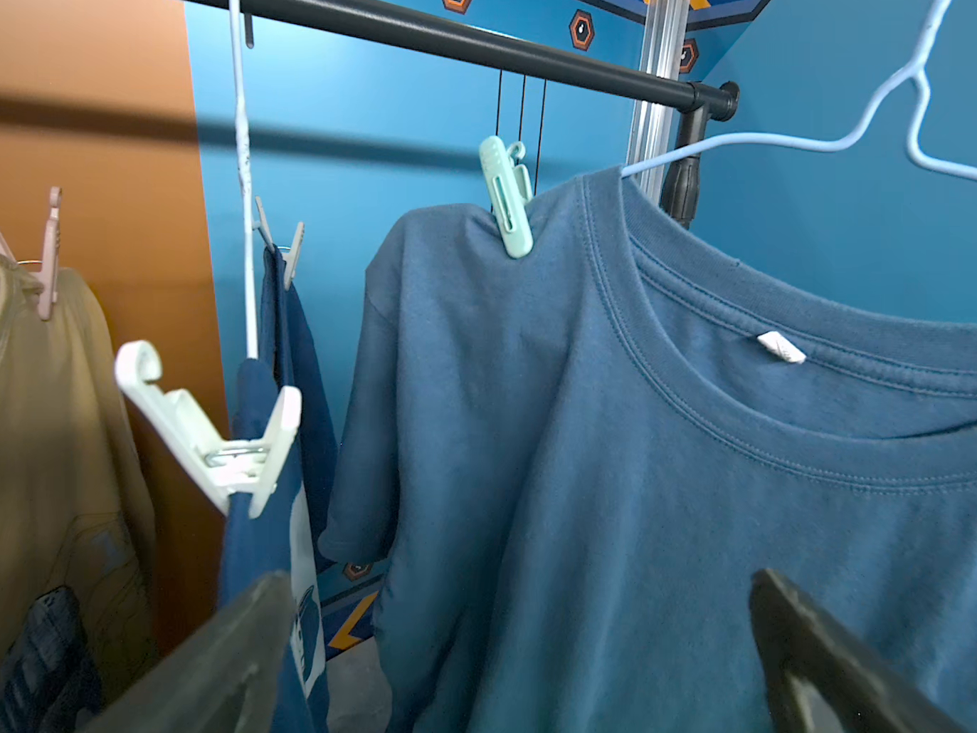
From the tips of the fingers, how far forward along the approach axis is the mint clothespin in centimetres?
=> 16.8
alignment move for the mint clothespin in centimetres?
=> 0.9 left / 3.4 up
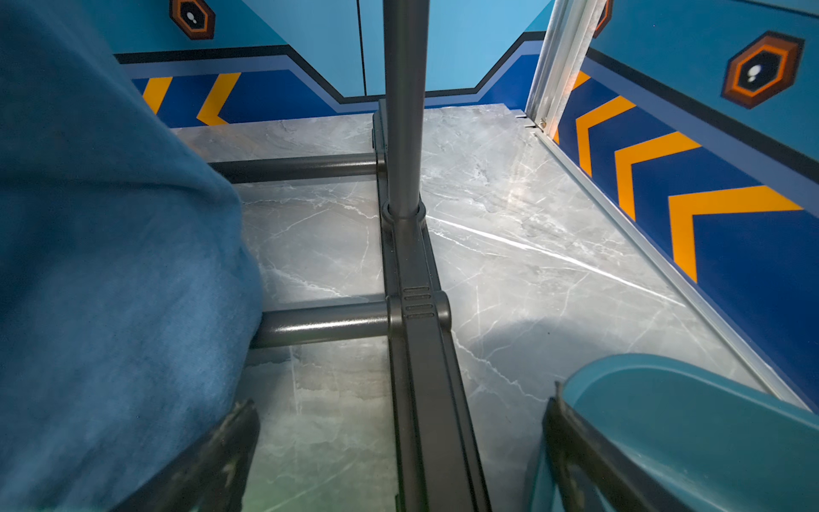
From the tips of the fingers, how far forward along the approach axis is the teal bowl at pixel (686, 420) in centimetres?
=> 1.5
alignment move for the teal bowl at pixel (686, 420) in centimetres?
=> 11.8 right / 2.5 down
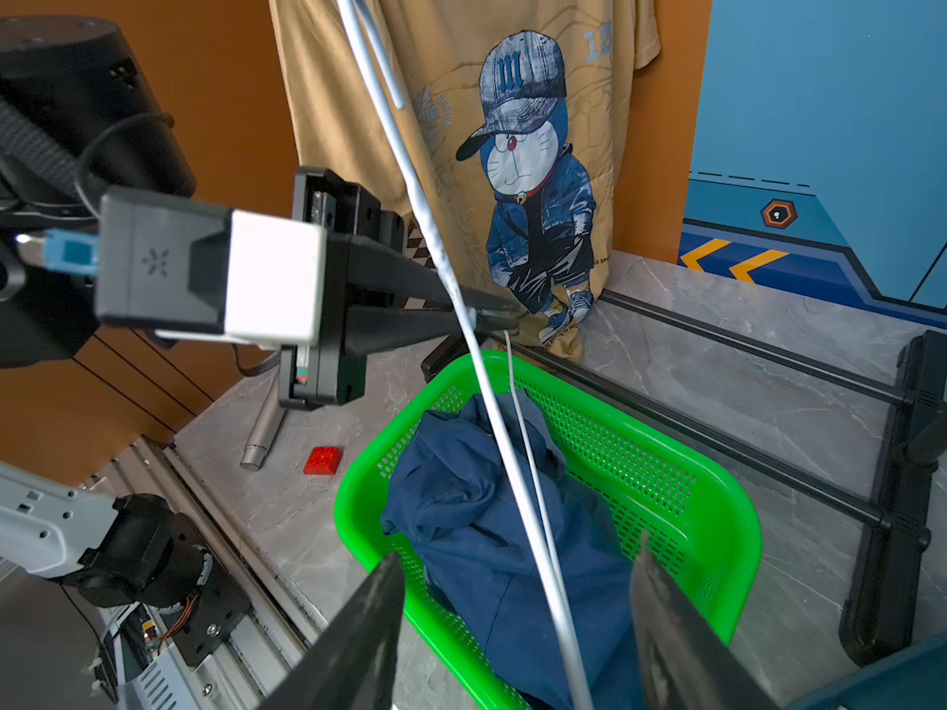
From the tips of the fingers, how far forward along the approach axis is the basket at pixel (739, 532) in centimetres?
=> 17.9
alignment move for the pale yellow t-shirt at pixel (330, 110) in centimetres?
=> 14.9 left / 10.3 up
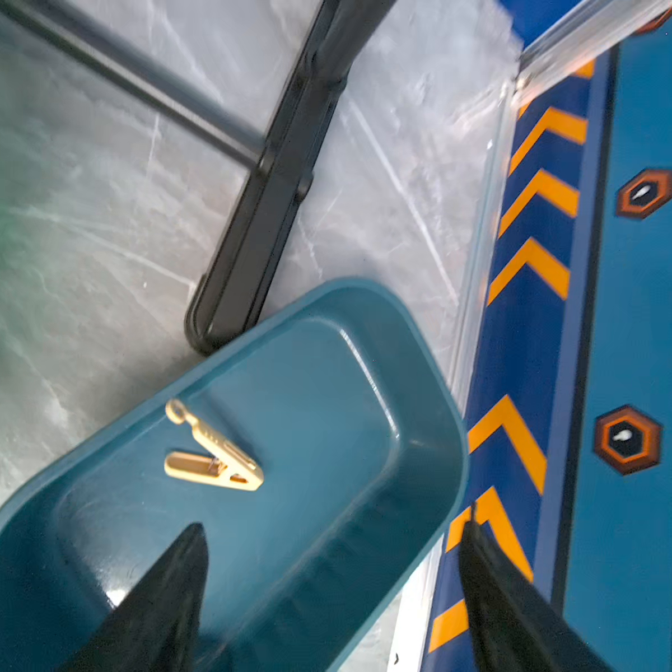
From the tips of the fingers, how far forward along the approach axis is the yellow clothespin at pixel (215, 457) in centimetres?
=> 11.5
